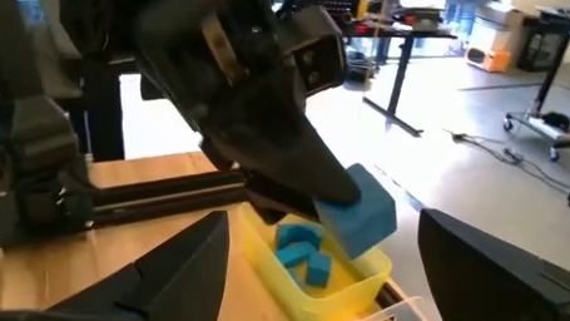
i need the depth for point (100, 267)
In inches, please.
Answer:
20.2 in.
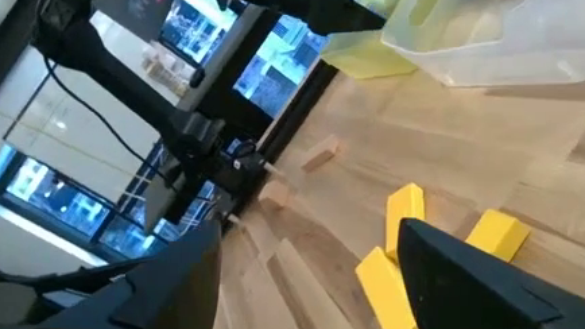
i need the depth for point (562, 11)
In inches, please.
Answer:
10.6 in.
